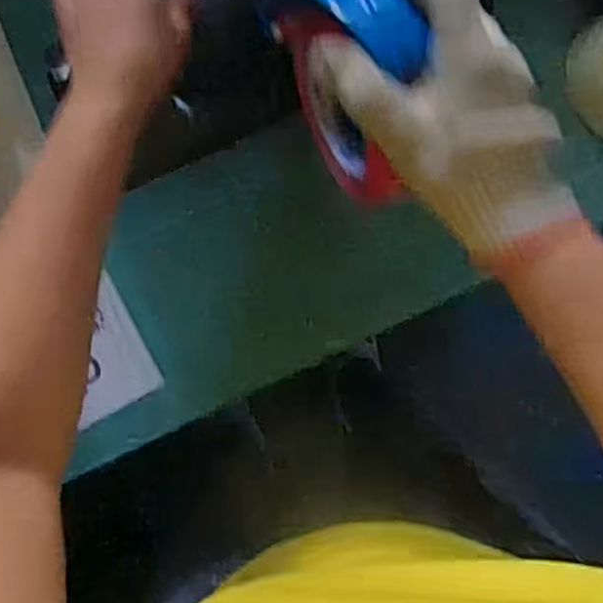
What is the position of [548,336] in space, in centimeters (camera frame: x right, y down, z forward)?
(10.7, 1.1, 34.6)

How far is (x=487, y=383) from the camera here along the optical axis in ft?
1.773

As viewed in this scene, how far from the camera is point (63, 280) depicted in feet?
1.054

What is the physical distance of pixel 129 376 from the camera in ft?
1.652

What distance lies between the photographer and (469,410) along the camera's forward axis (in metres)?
0.546

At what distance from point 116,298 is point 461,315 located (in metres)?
0.244

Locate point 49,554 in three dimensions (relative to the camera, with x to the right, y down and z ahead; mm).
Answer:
(-100, 96, 287)

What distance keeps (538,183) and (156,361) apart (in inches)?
11.35

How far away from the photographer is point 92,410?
0.494 m

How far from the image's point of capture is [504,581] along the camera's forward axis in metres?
0.285

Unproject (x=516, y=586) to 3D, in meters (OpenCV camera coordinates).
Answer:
(0.070, 0.094, 0.281)

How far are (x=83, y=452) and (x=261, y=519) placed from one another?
137 millimetres

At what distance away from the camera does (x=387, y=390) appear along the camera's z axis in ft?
1.806

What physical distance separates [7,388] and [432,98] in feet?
0.748

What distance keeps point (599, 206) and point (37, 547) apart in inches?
17.95

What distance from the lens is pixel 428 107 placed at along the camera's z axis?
324 mm

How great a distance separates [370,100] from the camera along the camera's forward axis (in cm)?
32.7

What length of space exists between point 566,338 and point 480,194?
0.073m
